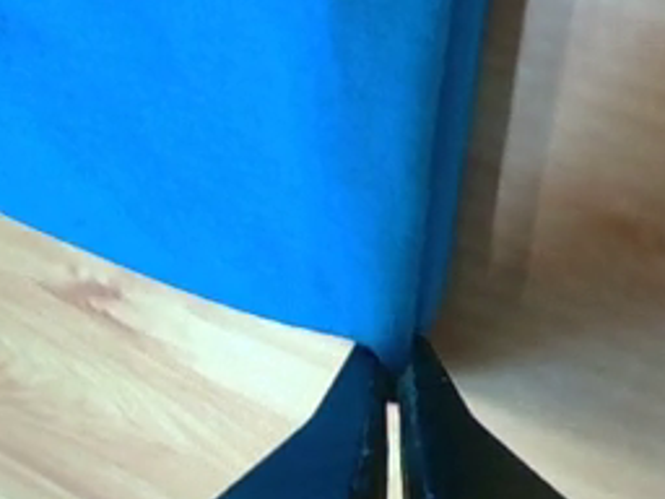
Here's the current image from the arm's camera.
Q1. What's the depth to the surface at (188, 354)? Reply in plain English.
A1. The distance between the camera and the surface at (188, 354) comes out to 7.3 in.

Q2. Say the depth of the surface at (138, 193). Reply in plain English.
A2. Relative to the camera, the surface at (138, 193) sits at a depth of 6.0 in.

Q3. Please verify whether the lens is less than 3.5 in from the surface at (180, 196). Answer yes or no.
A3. No.

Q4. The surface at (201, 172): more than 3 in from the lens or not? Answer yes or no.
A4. Yes.

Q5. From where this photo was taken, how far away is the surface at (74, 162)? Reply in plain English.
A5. The depth of the surface at (74, 162) is 6.2 in.

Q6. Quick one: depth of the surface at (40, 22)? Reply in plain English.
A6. From the viewpoint of this photo, the surface at (40, 22) is 5.6 in away.

